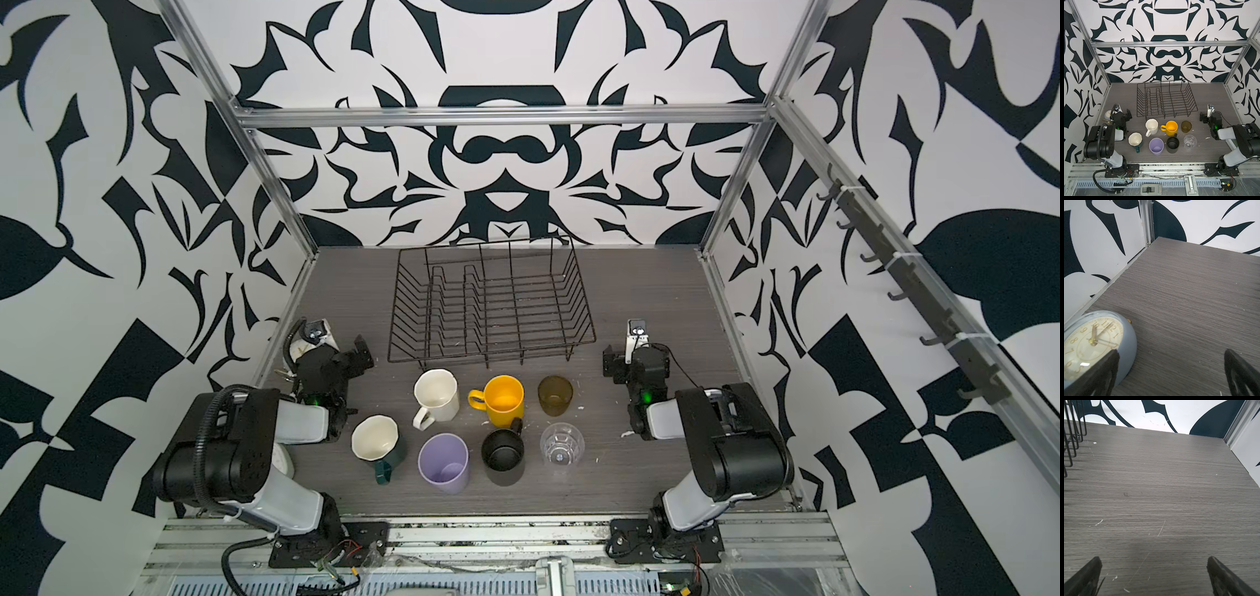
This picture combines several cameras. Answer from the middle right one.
the small round grey-blue clock near (1090, 345) camera range: 5.0 in
the spot at pixel (1119, 259) camera range: 14.2 in
the spot at pixel (1177, 215) camera range: 14.9 in
the spot at pixel (1248, 289) camera range: 9.3 in
the spot at pixel (1166, 309) camera range: 8.4 in
